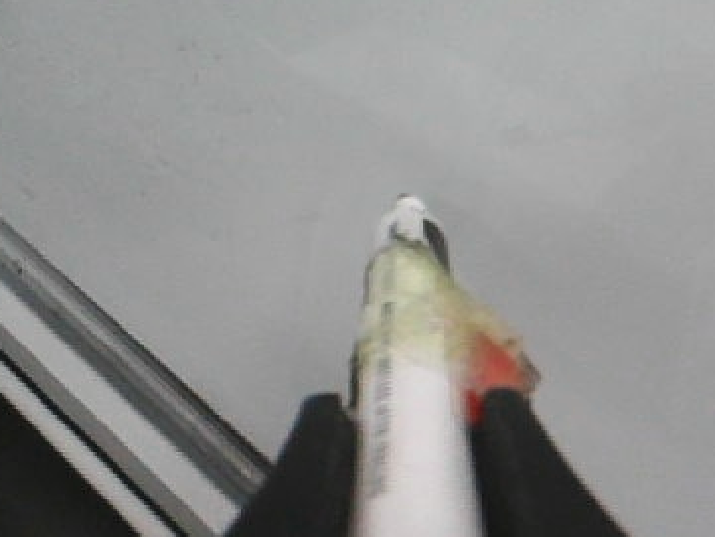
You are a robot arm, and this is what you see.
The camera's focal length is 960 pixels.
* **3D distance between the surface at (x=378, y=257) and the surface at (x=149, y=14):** 0.142 meters
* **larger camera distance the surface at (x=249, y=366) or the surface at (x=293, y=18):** the surface at (x=249, y=366)
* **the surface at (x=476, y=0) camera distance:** 0.195 meters
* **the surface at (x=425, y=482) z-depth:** 0.097 meters
